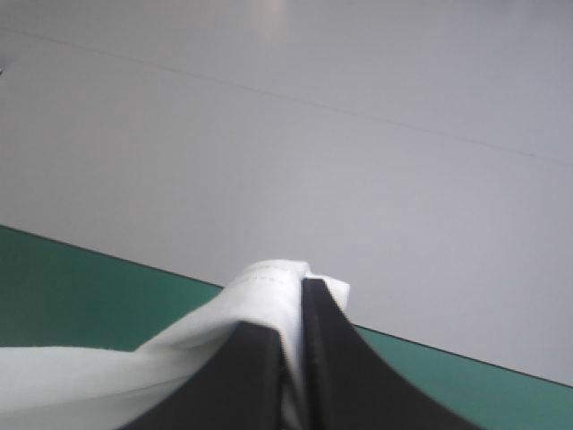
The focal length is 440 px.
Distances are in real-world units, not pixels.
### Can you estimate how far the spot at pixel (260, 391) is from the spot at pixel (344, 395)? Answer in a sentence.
distance from the spot at pixel (344, 395) to the spot at pixel (260, 391) is roughly 1.3 centimetres

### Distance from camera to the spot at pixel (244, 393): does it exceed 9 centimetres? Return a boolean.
False

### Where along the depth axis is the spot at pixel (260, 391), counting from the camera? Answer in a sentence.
Along the camera's viewing axis, the spot at pixel (260, 391) is 6.9 centimetres out.

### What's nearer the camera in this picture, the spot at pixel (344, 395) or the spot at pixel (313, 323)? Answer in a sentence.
Between the spot at pixel (313, 323) and the spot at pixel (344, 395), the nearer to the camera turns out to be the spot at pixel (344, 395).

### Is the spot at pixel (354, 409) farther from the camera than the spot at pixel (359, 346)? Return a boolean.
False

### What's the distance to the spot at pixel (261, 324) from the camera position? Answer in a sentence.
From the lens, the spot at pixel (261, 324) is about 9.2 centimetres away.

